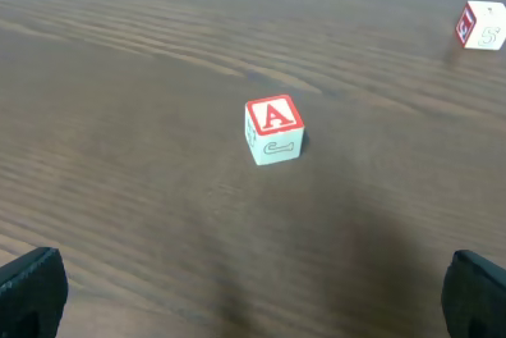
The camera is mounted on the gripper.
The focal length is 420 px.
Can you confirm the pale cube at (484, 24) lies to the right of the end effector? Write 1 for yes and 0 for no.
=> 1
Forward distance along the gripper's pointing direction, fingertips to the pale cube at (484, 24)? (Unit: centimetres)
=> approx. 26.7 centimetres
